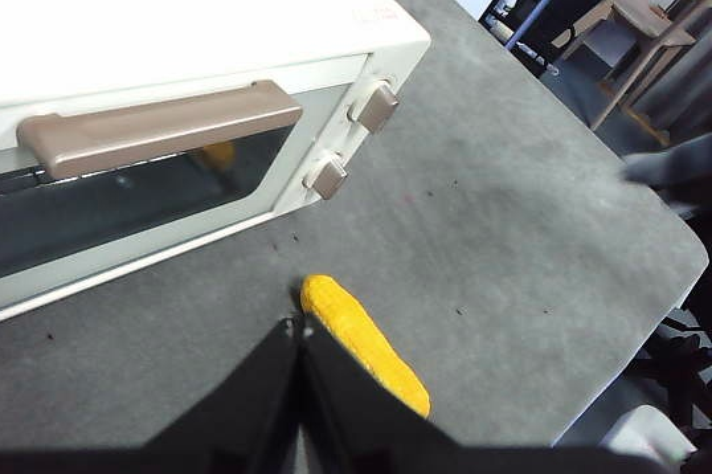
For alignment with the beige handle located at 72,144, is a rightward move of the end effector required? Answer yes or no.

No.

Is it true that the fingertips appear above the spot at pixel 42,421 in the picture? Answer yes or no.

Yes.

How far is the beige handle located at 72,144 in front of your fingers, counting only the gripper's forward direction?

About 12.0 cm.

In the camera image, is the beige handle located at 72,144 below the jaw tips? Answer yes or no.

No.

